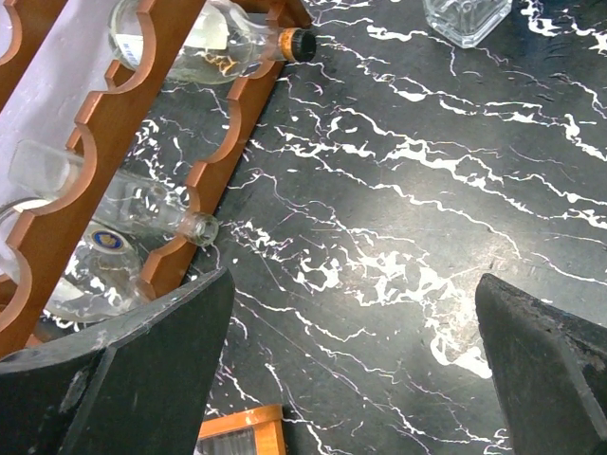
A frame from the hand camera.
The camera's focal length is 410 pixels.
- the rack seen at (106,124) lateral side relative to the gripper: Left
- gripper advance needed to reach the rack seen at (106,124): 16.7cm
